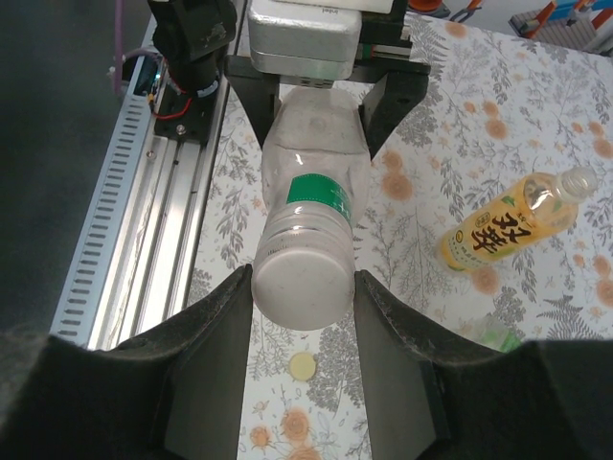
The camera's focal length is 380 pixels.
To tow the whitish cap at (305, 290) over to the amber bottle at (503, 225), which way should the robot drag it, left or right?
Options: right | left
right
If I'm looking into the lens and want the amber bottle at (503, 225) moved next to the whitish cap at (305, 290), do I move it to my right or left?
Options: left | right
right
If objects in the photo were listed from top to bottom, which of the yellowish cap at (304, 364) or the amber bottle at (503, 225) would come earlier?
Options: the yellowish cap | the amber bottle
the amber bottle
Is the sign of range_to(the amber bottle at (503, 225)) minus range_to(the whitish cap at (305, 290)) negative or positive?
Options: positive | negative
positive
